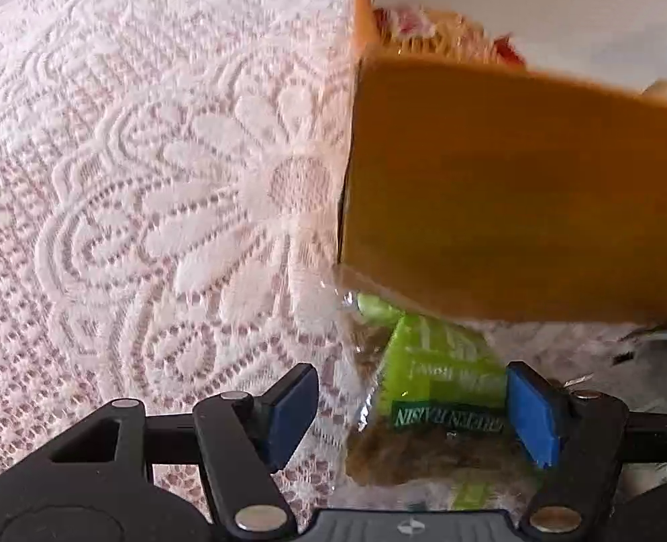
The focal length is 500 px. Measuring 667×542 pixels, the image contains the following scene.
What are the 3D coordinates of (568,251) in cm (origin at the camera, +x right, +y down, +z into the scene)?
(7.4, -0.6, 14.7)

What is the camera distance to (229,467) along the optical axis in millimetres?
77

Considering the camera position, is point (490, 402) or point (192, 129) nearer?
point (490, 402)

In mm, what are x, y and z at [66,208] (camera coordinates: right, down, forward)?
(-131, -29, 217)

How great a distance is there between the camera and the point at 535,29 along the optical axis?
0.285 metres

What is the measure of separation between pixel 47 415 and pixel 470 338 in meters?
0.159

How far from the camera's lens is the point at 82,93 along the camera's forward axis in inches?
10.35

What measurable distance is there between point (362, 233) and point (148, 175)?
13.1 cm

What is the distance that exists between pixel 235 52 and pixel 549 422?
10.67 inches

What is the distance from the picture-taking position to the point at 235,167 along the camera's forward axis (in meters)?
0.232

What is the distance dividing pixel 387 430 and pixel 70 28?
35.3 cm

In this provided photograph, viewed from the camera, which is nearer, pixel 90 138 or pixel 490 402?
pixel 490 402

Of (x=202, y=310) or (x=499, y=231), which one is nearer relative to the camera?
(x=499, y=231)

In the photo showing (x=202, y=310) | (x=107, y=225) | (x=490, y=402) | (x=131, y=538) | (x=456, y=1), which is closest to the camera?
(x=131, y=538)

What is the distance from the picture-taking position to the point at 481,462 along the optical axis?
0.475ft

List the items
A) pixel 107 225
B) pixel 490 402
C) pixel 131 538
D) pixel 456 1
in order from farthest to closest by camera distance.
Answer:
pixel 456 1 → pixel 107 225 → pixel 490 402 → pixel 131 538

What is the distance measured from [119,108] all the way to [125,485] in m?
0.241

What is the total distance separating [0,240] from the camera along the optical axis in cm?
20.7

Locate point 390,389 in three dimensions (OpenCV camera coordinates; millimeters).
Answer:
(15, 32, 133)

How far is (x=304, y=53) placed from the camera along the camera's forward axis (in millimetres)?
282

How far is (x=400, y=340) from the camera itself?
0.446ft

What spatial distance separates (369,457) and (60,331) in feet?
0.447

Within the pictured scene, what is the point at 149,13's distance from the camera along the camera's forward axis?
0.312m
